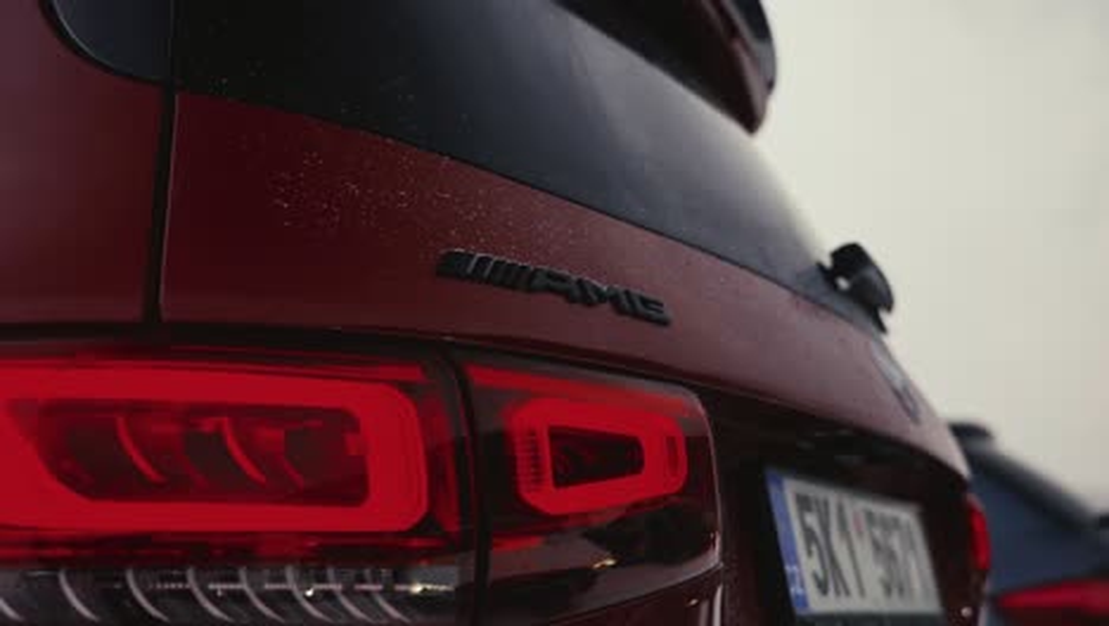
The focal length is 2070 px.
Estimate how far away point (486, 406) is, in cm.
123.0
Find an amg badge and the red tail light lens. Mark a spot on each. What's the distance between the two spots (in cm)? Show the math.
Amg badge: at (550, 283), depth: about 133.5 cm
Red tail light lens: at (593, 454), depth: about 127.1 cm
Offset in the image plane: about 10.9 cm
Depth offset = 133.5 - 127.1 = 6.4 cm
Straight-line distance = sqrt(offset in the image plane^2 + depth offset^2) = sqrt(10.9^2 + 6.4^2) = 12.6 cm
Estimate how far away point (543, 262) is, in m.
1.344
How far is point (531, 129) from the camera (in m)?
1.434
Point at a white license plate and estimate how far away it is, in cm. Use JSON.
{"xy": [851, 551], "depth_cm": 171.7}
